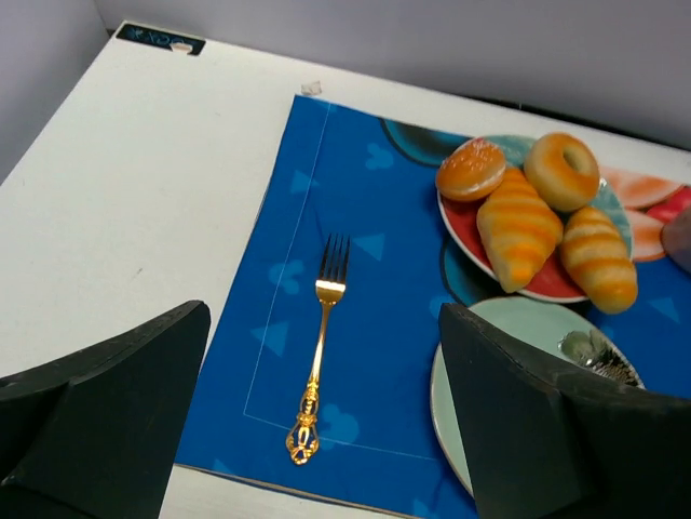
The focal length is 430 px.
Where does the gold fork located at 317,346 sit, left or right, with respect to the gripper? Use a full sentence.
To grasp the gold fork located at 317,346, the jaws have to slide left.
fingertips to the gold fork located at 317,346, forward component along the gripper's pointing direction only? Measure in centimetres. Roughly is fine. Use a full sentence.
Along the tool axis, the gold fork located at 317,346 sits beyond the tool tip by 10 cm.
